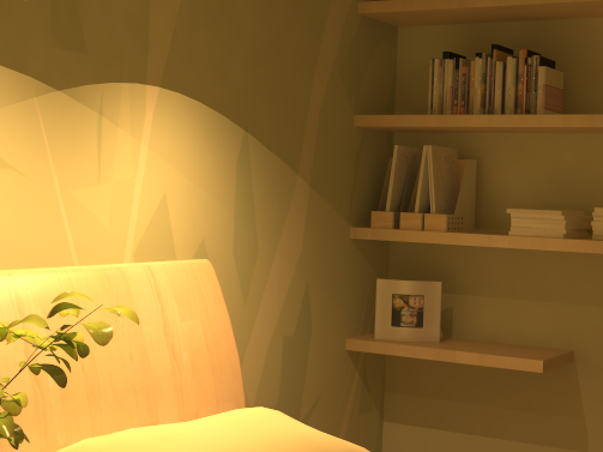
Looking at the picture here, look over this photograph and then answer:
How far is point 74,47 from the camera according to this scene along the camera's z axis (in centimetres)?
267

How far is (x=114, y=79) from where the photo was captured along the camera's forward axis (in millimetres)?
2790

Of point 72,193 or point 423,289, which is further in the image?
point 423,289

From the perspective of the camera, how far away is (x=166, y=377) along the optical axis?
275cm

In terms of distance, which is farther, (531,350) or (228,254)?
(531,350)

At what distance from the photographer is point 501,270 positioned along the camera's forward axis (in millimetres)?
3797

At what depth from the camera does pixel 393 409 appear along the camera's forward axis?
4.05m

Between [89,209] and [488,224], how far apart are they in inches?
64.0

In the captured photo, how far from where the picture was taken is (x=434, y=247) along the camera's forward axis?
395 cm

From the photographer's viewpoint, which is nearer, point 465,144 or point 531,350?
point 531,350

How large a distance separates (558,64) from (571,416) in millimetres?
1241

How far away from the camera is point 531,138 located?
3730 mm

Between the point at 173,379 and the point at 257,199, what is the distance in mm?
760

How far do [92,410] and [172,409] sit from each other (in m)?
0.27

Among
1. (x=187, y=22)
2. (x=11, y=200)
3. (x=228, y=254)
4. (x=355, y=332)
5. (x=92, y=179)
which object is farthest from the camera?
(x=355, y=332)

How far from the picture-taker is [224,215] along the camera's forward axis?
320 centimetres

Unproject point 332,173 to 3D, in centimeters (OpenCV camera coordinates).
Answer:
(11, -18, 369)

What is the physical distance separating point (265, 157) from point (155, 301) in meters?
0.74

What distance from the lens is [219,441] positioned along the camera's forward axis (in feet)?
7.61

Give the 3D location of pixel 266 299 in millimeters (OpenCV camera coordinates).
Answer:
(-108, 232, 3396)

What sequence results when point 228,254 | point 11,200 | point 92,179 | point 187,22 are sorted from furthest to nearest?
point 228,254 > point 187,22 > point 92,179 > point 11,200

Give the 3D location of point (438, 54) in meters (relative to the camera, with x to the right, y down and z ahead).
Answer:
(0.51, -0.64, 3.94)

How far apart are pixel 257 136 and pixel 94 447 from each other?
1317mm
